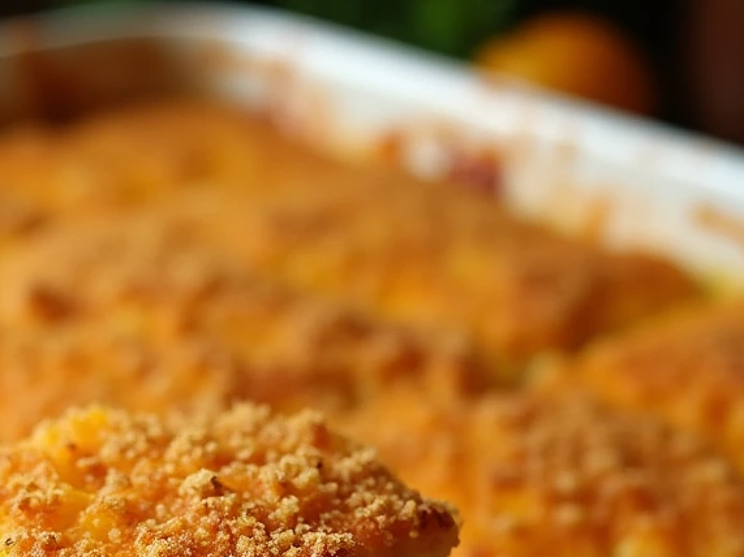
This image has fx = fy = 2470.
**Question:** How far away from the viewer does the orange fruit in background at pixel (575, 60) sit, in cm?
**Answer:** 93.7 centimeters

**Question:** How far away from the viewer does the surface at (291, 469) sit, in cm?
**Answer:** 52.5 centimeters

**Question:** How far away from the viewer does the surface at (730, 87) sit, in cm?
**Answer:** 96.2 centimeters

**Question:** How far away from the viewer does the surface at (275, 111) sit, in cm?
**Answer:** 90.5 centimeters

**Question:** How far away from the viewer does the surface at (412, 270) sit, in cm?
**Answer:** 74.3 centimeters

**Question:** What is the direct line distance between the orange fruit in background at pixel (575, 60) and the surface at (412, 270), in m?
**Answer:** 0.234 meters

